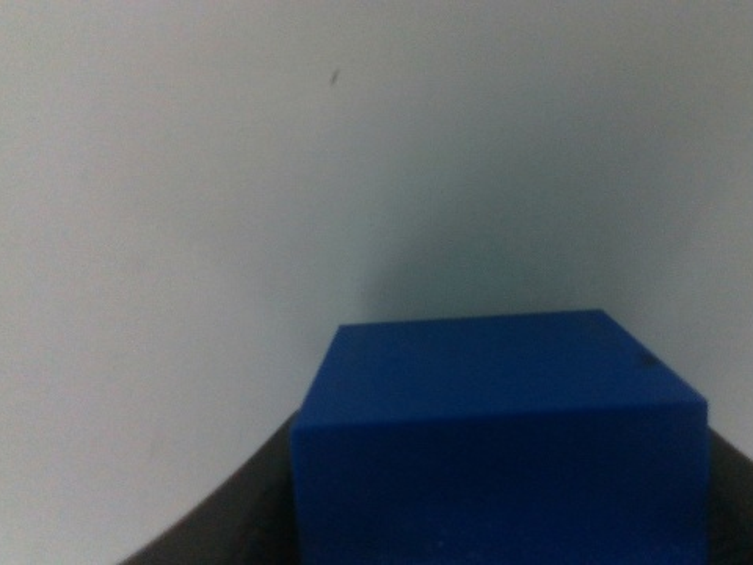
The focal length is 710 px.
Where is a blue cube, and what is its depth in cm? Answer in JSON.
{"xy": [499, 433], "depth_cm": 9.3}
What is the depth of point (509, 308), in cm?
14.2
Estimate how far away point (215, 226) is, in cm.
13.4
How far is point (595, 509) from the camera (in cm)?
9.6
